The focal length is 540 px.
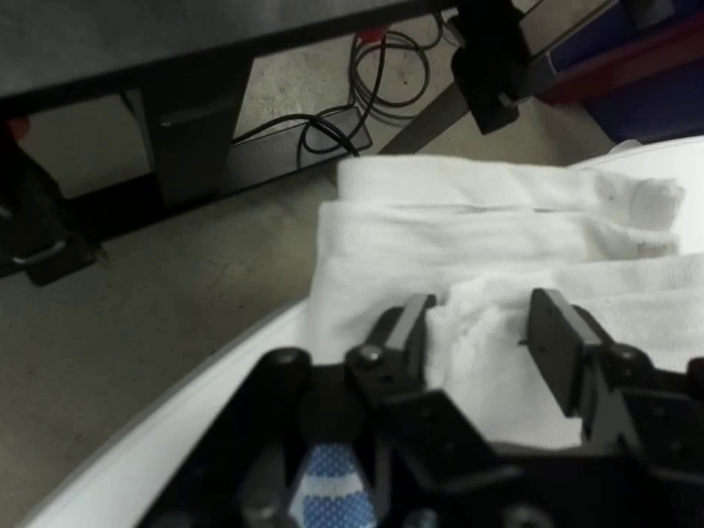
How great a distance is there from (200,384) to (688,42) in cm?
98.9

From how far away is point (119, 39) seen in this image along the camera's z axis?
154mm

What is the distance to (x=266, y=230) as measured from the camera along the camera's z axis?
0.95 metres

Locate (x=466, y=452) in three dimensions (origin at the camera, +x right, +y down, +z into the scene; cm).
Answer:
(1.9, 3.1, 8.8)

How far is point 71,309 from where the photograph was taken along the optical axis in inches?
33.53

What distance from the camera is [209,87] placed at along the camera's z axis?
0.41m

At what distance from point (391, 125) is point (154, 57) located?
91.2cm

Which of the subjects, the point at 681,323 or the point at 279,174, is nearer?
the point at 681,323

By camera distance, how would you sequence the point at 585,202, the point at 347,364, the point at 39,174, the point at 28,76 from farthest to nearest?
1. the point at 585,202
2. the point at 39,174
3. the point at 28,76
4. the point at 347,364

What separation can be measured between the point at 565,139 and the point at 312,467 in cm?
119.8

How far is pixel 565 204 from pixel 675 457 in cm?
12.3

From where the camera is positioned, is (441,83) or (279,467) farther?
(441,83)

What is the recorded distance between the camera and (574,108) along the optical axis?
1182 millimetres

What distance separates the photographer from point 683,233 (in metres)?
0.21

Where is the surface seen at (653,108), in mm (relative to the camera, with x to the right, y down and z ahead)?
(589, -305, 1026)

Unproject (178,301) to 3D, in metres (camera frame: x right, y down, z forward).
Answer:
(-0.284, 0.061, 0.901)

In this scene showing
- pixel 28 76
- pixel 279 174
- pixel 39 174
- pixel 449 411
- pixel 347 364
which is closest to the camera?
pixel 449 411

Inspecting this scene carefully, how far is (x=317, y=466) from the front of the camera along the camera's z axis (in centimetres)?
12.0

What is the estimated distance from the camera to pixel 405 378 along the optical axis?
0.12 metres

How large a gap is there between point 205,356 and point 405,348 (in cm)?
82.9

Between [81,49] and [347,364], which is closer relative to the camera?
[347,364]

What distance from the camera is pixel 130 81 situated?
0.16 meters

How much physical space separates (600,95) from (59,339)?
1.10m
